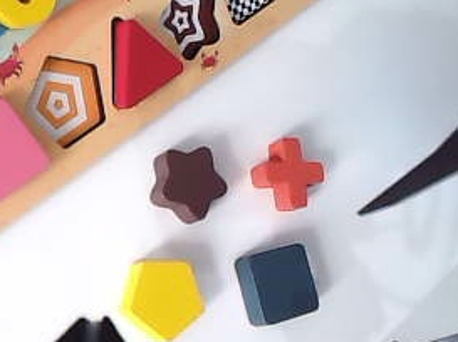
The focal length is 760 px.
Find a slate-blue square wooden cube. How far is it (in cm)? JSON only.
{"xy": [277, 284], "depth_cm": 34.3}
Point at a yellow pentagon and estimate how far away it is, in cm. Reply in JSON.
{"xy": [161, 304], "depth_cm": 31.7}
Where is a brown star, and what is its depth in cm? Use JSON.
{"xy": [188, 186], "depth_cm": 33.2}
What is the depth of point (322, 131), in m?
0.386
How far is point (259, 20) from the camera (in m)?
0.365
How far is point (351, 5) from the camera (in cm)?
40.0
